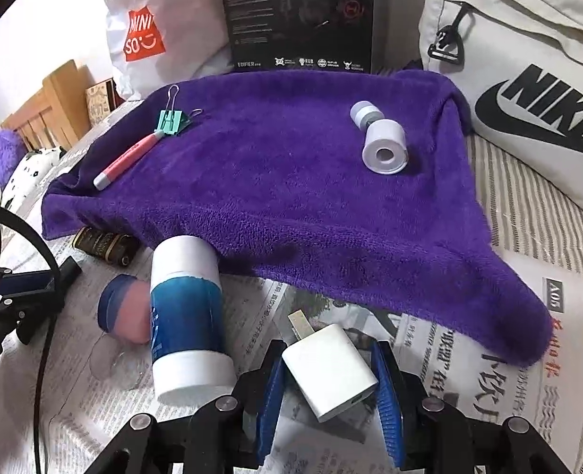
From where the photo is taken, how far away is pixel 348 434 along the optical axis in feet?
0.321

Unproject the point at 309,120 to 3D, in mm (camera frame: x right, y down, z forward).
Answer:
(14, -105, 249)

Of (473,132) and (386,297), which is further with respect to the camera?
(473,132)

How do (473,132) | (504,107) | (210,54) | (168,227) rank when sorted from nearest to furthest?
(168,227) → (504,107) → (473,132) → (210,54)

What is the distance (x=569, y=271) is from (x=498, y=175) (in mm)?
101

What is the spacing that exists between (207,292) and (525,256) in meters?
0.177

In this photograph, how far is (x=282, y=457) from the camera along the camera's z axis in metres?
0.095

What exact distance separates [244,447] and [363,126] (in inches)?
8.90

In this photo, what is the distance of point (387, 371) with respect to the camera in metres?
0.086

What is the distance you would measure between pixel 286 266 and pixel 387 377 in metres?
0.072

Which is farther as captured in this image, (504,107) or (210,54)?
(210,54)

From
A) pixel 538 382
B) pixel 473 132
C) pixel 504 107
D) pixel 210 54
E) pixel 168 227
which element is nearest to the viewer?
pixel 538 382

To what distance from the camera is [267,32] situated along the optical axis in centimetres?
33.0

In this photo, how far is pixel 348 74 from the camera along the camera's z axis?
24.7 centimetres

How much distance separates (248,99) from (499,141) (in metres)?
0.250

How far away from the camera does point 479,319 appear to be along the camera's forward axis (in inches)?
4.13

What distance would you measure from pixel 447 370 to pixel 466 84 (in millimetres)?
234

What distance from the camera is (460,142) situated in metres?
0.160

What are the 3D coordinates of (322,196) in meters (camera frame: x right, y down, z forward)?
(0.019, -0.026, 0.181)

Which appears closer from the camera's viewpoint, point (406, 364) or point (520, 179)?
point (406, 364)

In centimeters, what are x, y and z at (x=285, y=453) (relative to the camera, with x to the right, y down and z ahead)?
(-0.5, 8.8, 9.6)

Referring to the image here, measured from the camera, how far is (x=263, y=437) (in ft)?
0.213

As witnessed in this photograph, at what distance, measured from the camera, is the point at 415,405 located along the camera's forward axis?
67mm
